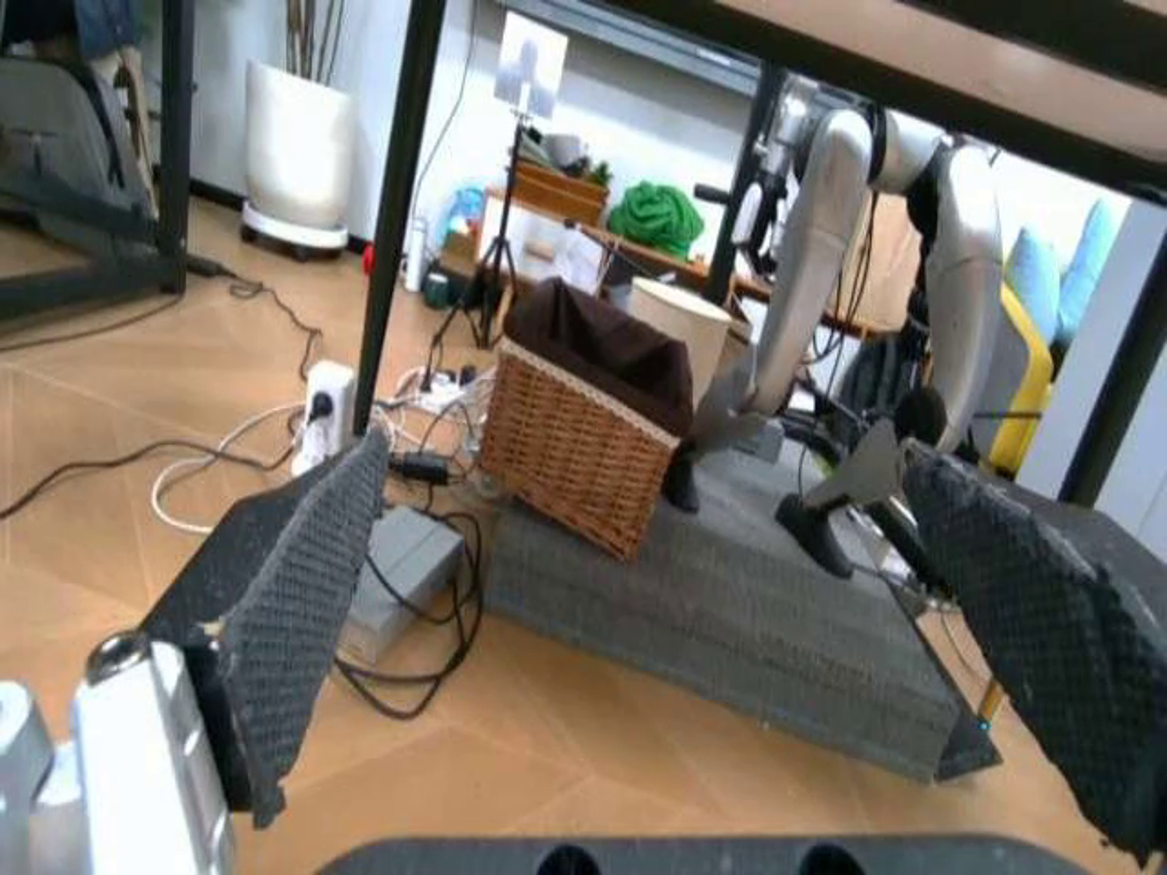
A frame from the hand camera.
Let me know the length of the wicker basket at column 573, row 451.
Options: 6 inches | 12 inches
12 inches

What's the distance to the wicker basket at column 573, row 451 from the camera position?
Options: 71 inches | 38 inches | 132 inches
38 inches

